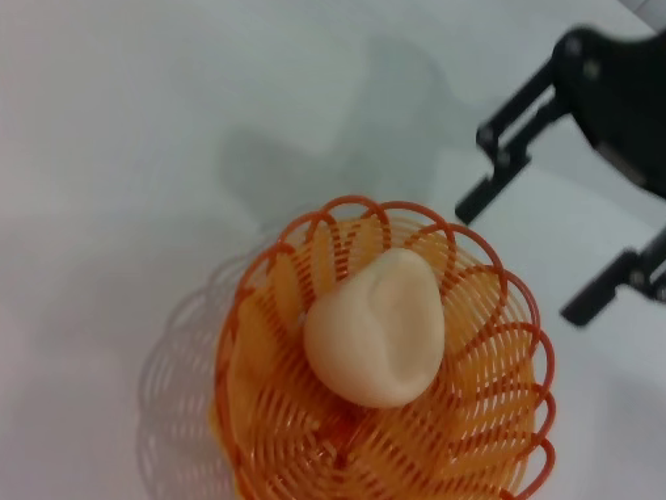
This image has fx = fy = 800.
Depth reading at the basket?
A) 22.6 centimeters
B) 32.8 centimeters

B)

gripper aperture needed for the pastry?
A) 6.2 centimeters
B) 3.4 centimeters

A)

i need the depth for the pastry
A) 31.6 centimeters
B) 59.1 centimeters

A)

